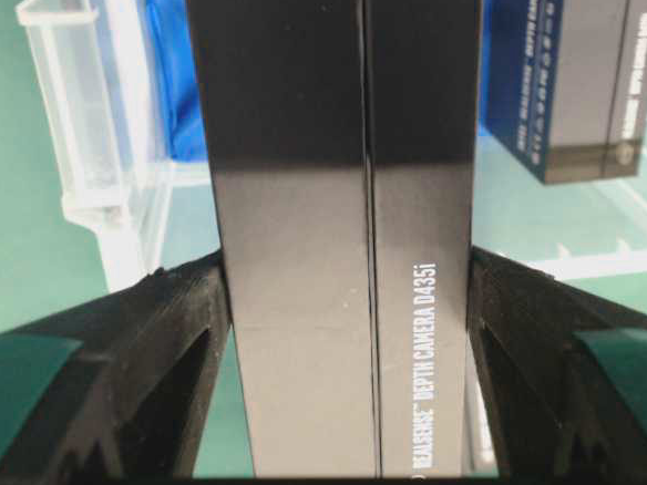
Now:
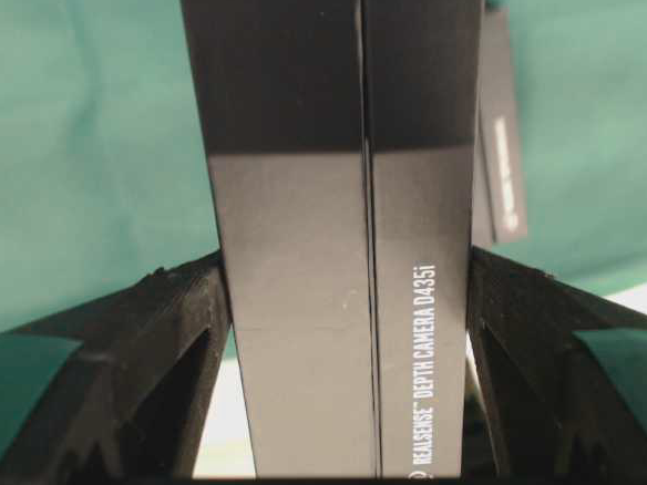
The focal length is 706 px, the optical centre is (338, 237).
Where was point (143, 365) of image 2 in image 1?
on the gripper
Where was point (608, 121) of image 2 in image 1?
hidden
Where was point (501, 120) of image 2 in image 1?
hidden
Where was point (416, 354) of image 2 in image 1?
moved
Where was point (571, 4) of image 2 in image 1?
hidden
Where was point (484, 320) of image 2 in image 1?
on the gripper
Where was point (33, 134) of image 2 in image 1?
hidden
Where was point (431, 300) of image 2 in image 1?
moved
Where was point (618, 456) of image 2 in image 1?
on the gripper
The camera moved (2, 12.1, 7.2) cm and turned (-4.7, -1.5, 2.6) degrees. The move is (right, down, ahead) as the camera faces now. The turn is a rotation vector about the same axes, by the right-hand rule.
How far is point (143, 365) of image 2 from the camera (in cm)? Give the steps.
Same point in image 1: it moves with the camera, so can't triangulate
Depth ≈ 11.2 cm
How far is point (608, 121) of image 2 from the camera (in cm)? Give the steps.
Same point in image 1: hidden, so can't triangulate
Depth ≈ 50.0 cm
